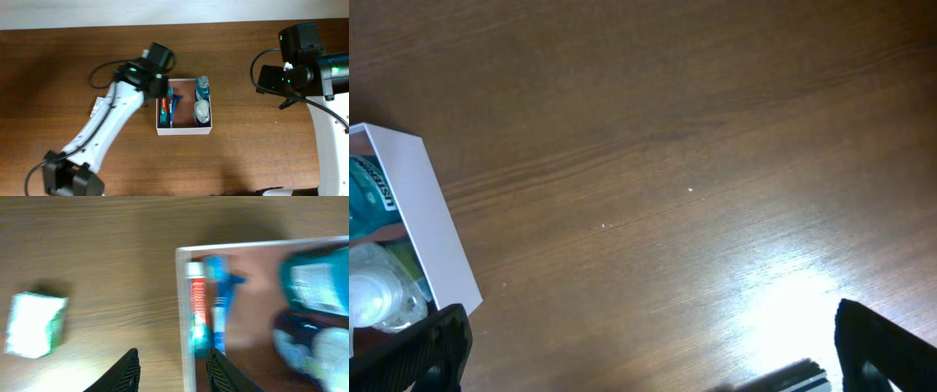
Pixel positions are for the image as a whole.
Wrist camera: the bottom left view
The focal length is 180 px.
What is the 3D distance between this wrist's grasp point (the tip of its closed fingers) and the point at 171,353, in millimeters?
193

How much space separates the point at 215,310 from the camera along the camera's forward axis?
274 millimetres

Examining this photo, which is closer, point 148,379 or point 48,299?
point 48,299

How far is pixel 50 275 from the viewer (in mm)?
274

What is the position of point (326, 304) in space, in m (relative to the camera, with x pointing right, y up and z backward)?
(0.167, -0.011, -0.193)

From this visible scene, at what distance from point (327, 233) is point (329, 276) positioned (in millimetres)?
140

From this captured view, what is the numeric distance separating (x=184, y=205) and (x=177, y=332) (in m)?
0.194

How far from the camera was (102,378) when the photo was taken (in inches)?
2.49

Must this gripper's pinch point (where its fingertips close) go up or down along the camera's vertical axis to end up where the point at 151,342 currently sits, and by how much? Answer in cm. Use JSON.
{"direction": "down", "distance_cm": 4.2}

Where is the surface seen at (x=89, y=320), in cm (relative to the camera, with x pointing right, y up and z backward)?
(-13.4, -4.1, -27.7)

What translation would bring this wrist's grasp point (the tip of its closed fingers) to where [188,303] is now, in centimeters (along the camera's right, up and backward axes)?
(2.3, 2.0, -17.9)

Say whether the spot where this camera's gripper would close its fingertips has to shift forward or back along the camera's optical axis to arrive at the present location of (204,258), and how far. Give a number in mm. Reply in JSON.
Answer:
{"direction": "forward", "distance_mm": 159}

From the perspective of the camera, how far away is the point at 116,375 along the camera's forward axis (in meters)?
0.065

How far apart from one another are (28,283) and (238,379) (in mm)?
334

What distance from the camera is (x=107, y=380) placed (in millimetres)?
62

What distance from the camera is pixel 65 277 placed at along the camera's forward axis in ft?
0.898

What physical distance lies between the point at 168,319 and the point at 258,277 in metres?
0.153

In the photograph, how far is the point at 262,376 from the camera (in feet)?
0.918

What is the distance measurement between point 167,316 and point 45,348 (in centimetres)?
18.7

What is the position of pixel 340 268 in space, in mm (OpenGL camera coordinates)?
(156, 24, -165)

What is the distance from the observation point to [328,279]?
0.583ft

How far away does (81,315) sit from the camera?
277 millimetres

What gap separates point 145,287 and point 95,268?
84mm
